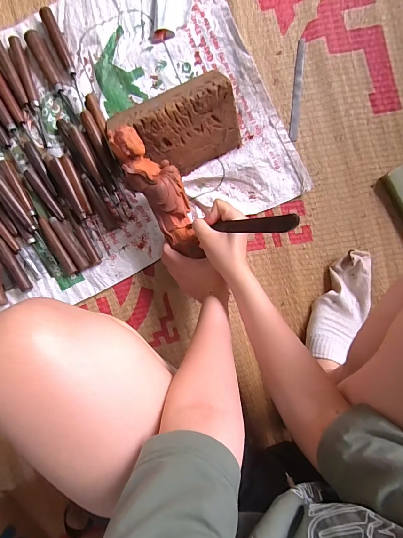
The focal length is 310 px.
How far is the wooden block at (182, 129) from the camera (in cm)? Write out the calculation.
Edge pixels: (108, 130), (225, 77)
Physical size ≈ 21.2 cm
Apparent size = sqrt((225 - 108)^2 + (130 - 77)^2) = 128 px
Distance from the camera = focal length * physical size / apparent size = 310 * 21.2 / 128 = 51.3 cm
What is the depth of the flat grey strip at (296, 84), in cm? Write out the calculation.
Edge pixels: (301, 38), (293, 142)
Physical size ≈ 17.9 cm
Apparent size = sqrt((301 - 293)^2 + (142 - 38)^2) = 104 px
Distance from the camera = focal length * physical size / apparent size = 310 * 17.9 / 104 = 53.4 cm
